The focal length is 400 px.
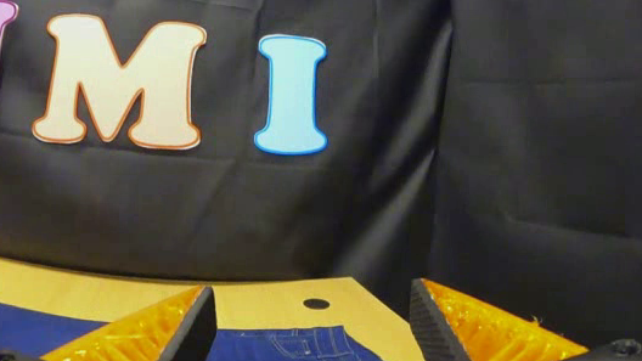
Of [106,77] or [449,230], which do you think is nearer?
[106,77]

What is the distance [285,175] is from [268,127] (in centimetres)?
13.2

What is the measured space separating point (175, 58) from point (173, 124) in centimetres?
15.3

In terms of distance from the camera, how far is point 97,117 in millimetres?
673

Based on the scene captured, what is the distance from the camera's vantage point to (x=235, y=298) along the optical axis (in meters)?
0.769

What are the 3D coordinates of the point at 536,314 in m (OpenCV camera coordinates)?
(0.555, 0.424, 0.853)

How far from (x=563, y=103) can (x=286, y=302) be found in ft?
2.626

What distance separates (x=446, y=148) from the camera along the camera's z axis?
1.058 meters

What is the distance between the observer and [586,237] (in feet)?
2.471

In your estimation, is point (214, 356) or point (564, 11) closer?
point (214, 356)

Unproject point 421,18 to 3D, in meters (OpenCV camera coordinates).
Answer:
(0.273, -0.480, 0.925)

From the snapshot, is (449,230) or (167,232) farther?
(449,230)

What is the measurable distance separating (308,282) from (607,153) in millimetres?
770

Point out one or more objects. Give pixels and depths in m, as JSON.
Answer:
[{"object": "black booth cloth", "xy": [604, 131], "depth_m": 0.697}]

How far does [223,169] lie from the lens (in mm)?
808

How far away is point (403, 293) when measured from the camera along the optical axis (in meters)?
1.126

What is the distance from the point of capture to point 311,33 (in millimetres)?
813

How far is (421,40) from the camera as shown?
37.45 inches
